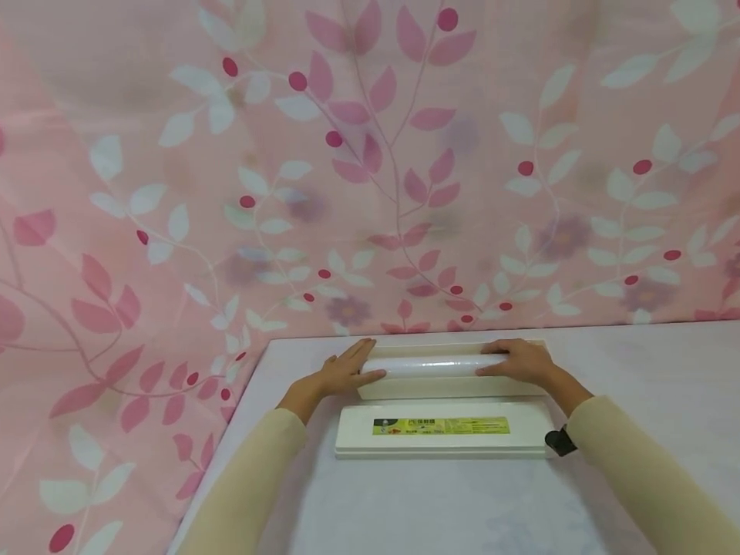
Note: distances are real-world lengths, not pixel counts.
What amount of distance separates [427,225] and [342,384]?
12.64 inches

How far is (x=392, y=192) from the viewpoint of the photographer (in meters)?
0.572

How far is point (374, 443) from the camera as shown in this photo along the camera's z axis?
1.822ft

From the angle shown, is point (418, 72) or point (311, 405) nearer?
point (418, 72)

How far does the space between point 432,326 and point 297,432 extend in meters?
0.385

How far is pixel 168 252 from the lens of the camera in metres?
0.562

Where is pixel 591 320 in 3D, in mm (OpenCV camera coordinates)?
(456, 99, 716)

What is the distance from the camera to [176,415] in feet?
1.817

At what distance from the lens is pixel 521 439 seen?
0.525 m

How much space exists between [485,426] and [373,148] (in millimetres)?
495

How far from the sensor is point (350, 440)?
0.563 meters

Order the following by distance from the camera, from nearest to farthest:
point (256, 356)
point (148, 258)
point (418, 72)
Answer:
point (418, 72) < point (148, 258) < point (256, 356)

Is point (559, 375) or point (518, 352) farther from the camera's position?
point (518, 352)

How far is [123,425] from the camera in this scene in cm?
46.6

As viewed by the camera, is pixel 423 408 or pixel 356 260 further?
pixel 356 260

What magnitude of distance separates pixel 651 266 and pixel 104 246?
2.725 ft

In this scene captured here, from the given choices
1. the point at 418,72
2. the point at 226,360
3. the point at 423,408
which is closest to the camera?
the point at 418,72

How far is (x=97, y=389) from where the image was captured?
44.7cm

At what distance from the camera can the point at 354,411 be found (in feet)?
1.975

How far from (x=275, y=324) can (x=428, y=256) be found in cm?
39.4

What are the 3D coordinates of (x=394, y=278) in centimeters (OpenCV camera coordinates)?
(4.8, 0.2, 69.1)

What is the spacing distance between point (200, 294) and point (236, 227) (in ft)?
0.454

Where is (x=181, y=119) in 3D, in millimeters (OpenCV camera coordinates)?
(-257, -240, 509)
